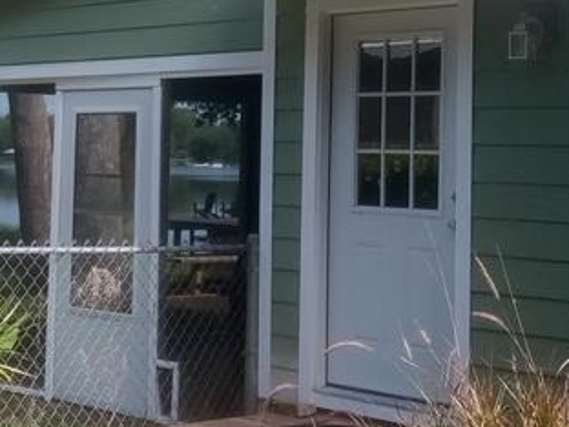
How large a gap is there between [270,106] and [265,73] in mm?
186

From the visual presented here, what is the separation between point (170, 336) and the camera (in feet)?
26.4

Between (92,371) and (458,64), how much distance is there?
319cm

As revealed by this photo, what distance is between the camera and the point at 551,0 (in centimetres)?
618

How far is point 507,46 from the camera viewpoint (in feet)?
20.8

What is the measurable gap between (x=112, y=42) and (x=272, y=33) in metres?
1.37

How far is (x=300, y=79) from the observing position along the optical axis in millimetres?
7131

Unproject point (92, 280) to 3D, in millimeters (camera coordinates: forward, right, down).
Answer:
(8444, -1187, 414)

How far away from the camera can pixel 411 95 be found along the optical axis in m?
6.82

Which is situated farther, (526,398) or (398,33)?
(398,33)

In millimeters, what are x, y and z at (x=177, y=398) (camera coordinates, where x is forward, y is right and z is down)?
(7854, -610, 1044)

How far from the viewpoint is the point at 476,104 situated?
6443 millimetres

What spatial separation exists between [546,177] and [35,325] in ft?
13.4

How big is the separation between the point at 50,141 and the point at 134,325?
12.5 ft

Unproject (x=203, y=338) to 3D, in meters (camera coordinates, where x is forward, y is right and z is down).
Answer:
(8.13, -0.48, 0.73)

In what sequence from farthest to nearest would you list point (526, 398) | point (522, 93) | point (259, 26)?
point (259, 26) → point (522, 93) → point (526, 398)

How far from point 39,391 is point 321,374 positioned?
2.26m

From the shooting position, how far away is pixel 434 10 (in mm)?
6676

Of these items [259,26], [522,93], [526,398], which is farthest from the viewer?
[259,26]

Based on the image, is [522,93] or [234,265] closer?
[522,93]

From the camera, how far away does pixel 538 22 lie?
6.16 metres

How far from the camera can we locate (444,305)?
6706 millimetres
